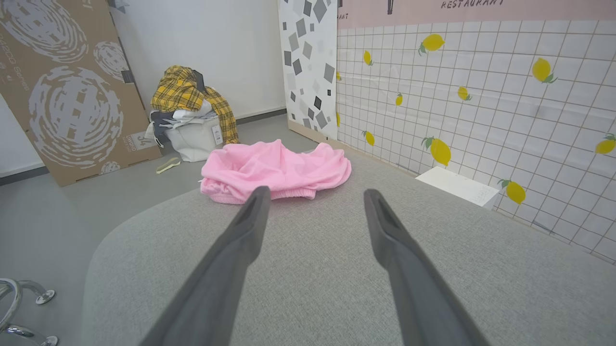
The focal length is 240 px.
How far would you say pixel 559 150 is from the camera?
1.913ft

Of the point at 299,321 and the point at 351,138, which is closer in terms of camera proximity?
the point at 299,321

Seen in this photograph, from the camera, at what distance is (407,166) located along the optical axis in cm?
98.5

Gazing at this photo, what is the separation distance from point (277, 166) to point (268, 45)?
170.1cm

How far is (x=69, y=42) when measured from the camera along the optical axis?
3.351 ft

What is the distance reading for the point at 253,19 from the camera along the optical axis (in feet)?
5.405

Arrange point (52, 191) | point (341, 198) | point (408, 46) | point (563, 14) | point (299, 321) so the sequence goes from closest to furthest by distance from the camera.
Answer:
point (299, 321)
point (341, 198)
point (563, 14)
point (408, 46)
point (52, 191)

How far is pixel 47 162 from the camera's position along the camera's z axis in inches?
45.72

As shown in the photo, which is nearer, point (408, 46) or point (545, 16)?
point (545, 16)

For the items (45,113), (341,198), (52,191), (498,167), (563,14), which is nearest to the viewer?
(341,198)

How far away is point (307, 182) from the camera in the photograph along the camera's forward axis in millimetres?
350

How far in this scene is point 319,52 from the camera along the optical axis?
1.185 m

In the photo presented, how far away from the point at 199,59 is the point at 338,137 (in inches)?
42.79

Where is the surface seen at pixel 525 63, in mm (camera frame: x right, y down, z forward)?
(552, -275, 585)

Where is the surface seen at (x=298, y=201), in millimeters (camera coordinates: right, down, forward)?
(-16, 47, 376)

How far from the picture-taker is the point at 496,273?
242 millimetres

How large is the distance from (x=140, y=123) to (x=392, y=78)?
4.445 feet

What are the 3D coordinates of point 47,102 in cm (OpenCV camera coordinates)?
(-123.6, -33.0, 106.6)

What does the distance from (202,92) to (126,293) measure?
123.0 centimetres

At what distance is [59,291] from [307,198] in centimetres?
88.0

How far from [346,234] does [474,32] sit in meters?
0.718

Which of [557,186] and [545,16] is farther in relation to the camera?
[557,186]

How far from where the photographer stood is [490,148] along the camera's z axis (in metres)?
0.716
